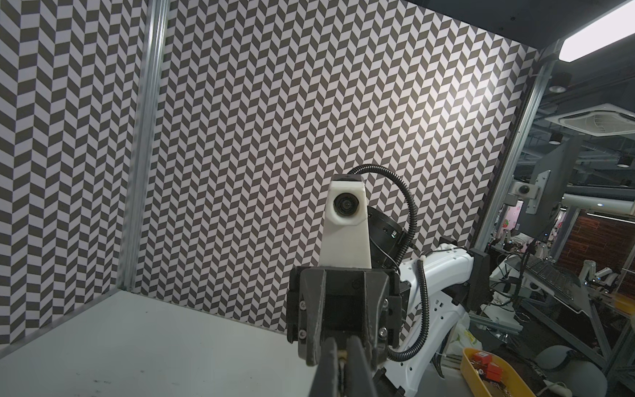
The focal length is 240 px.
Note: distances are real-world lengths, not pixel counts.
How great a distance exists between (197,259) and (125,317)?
21.1 cm

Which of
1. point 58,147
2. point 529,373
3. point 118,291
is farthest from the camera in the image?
point 529,373

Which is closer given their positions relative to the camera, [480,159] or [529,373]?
[480,159]

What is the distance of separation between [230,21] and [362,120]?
423 mm

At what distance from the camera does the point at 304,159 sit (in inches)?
28.56

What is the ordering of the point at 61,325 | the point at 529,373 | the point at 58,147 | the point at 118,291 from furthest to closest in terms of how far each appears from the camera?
1. the point at 529,373
2. the point at 118,291
3. the point at 61,325
4. the point at 58,147

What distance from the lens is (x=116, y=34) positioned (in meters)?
0.610

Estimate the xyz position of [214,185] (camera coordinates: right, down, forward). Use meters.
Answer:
(-0.302, -0.029, 0.755)

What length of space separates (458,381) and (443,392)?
0.093m

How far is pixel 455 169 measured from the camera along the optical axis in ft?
2.286

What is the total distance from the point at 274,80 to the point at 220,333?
666 mm

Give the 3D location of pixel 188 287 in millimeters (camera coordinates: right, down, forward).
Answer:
(-412, 273, 800)

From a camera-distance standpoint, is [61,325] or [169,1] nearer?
[61,325]

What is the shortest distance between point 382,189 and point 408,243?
1.496 feet

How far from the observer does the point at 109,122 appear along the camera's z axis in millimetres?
639

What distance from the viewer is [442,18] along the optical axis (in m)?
0.653

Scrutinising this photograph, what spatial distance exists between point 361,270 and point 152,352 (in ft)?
1.994

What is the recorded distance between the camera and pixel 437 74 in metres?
0.670

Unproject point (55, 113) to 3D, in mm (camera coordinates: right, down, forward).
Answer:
(-507, -153, 529)

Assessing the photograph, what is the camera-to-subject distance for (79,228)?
0.623 meters

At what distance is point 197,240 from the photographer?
78.0cm

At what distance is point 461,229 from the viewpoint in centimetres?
71.6

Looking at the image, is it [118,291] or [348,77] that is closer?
[348,77]
